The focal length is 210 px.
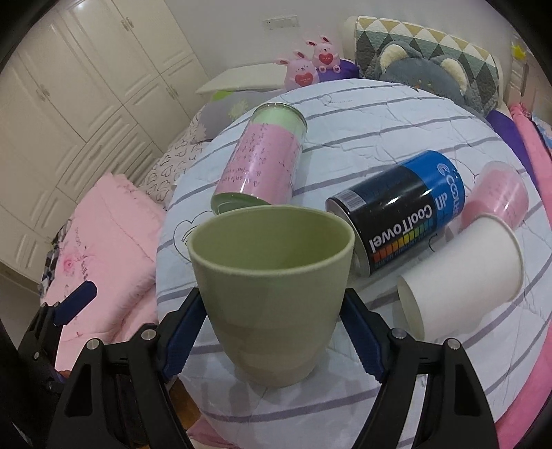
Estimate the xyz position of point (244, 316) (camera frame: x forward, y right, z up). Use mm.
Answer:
(82, -11, -32)

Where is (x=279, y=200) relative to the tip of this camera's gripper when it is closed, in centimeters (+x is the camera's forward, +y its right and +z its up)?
(3.4, 0.4, 6.5)

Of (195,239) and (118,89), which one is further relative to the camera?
(118,89)

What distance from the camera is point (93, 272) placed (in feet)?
1.762

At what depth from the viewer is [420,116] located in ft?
0.712

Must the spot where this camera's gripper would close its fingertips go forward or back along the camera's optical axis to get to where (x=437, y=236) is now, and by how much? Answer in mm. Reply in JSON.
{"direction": "forward", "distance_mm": 20}

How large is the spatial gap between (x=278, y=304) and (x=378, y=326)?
4.4cm

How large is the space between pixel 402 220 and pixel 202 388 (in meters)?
0.205

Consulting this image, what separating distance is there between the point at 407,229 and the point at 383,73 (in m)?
0.817

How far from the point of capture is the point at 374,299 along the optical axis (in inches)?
5.75

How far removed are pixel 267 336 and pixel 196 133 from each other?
4.196ft

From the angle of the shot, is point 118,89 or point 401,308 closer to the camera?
point 401,308

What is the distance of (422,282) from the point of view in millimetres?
100

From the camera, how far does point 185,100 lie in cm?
145.2

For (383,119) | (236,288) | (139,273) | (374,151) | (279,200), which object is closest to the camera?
(236,288)

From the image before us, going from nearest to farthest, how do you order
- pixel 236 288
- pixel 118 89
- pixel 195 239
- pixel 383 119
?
pixel 236 288 < pixel 195 239 < pixel 383 119 < pixel 118 89

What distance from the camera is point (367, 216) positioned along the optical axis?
0.118 m

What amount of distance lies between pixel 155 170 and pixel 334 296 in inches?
54.67

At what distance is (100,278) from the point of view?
20.36 inches

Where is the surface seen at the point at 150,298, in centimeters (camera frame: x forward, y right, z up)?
(51.1, -34.2, -17.4)

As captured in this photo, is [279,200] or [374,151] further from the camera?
[374,151]

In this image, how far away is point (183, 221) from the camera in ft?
0.786

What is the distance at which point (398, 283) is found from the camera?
0.128 m

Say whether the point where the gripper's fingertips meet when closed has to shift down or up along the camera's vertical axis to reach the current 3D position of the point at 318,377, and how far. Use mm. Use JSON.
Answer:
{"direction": "down", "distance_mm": 68}

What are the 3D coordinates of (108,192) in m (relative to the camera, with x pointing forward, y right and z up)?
(0.777, -0.776, 0.209)

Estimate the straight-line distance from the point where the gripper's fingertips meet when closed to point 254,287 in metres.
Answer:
0.059

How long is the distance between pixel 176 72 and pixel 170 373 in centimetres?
197.7
